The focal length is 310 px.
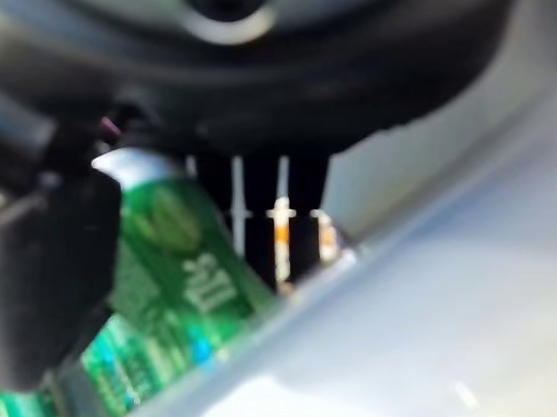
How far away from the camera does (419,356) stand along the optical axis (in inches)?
2.43

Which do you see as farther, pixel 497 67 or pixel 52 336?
pixel 497 67

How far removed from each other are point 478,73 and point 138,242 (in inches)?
3.23

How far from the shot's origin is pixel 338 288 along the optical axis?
0.225 feet

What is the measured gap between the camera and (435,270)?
6.7cm

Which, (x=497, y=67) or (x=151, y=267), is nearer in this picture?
(x=151, y=267)

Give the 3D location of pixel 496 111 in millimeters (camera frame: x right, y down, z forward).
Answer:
(156, -69, 239)

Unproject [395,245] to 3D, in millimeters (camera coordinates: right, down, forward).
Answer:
(27, 9, 73)

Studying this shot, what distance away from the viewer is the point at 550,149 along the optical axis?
0.093 metres

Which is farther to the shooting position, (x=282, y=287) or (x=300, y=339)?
(x=282, y=287)

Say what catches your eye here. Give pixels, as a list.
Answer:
- green cup (187, 271)

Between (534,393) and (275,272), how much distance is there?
6.6 cm

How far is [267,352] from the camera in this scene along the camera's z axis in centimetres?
6.8

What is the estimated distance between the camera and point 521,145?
159 mm

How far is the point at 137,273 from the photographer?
70 millimetres

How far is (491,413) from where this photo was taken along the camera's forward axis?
6.7 centimetres

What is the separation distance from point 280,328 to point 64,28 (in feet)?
0.223
